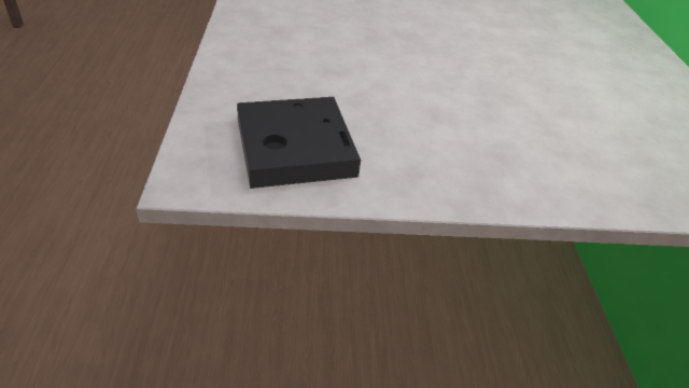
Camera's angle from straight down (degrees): 48
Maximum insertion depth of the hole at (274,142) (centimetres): 1.5
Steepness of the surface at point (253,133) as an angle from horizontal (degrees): 0
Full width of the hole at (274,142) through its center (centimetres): 3.7
